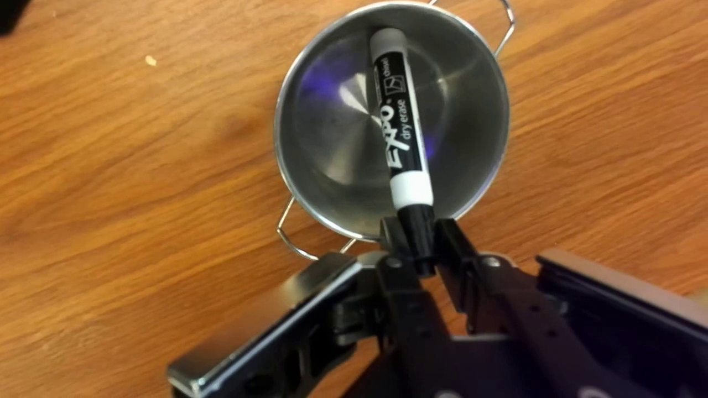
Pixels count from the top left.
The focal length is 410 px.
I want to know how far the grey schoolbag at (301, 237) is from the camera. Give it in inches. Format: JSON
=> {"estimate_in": null}
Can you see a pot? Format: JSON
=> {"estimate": true}
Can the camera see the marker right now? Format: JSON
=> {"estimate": true}
